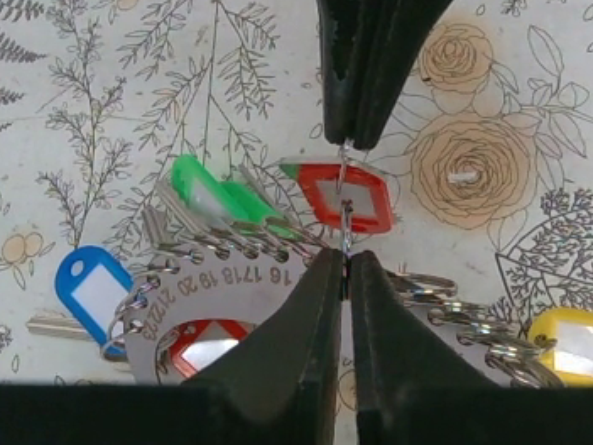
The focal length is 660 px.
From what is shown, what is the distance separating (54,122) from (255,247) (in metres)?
0.133

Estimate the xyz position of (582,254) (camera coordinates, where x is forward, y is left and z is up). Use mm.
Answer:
(191, -86, -10)

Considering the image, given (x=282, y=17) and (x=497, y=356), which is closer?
(x=497, y=356)

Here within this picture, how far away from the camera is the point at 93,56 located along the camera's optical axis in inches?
10.24

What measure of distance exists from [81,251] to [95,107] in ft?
0.184

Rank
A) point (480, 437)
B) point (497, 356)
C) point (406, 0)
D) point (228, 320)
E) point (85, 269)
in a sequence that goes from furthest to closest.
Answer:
1. point (85, 269)
2. point (228, 320)
3. point (497, 356)
4. point (406, 0)
5. point (480, 437)

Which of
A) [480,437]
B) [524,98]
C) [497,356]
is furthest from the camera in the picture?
[524,98]

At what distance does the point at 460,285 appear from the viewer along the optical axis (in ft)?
0.653

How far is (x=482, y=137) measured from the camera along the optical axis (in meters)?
0.208

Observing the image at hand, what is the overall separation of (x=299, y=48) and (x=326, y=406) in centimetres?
17.4

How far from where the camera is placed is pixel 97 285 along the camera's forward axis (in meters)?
0.231

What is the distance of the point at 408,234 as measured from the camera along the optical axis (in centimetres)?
20.7

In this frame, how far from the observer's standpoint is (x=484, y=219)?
0.202 meters

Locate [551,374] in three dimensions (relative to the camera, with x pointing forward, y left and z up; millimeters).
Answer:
(145, -57, -34)

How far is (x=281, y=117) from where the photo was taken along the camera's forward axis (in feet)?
0.757

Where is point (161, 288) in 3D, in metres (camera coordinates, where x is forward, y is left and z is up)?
(0.177, 0.035, -0.017)

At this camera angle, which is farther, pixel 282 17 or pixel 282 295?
pixel 282 17

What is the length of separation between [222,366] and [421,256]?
5.05 inches

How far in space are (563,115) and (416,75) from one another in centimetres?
5.1

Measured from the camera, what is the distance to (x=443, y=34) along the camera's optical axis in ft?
0.727

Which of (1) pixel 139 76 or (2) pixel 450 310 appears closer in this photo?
(2) pixel 450 310

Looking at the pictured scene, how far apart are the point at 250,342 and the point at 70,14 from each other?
218mm

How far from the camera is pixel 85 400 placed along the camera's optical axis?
3.5 centimetres
